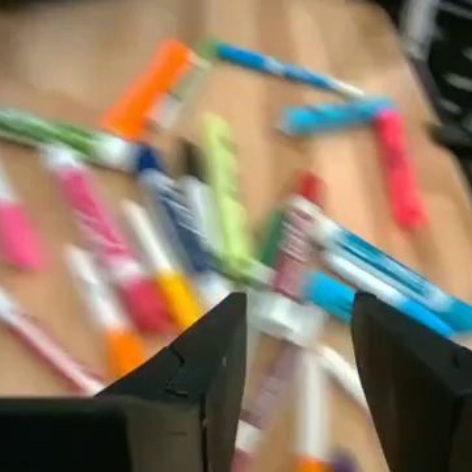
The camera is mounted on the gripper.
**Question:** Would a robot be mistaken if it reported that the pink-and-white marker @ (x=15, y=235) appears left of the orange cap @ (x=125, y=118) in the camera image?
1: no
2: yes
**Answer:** 1: no

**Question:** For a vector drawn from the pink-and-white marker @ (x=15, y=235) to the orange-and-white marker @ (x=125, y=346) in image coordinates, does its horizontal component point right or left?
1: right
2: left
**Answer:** 1: right

